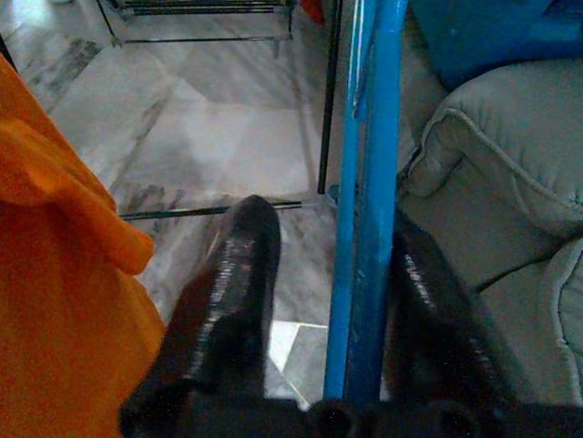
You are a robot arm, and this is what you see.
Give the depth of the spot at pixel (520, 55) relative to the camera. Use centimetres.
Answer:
39.9 cm
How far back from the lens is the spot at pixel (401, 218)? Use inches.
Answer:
3.0 in
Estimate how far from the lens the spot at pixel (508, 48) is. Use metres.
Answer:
0.394 m
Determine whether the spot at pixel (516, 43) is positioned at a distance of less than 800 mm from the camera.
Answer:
yes
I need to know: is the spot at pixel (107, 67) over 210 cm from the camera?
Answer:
no
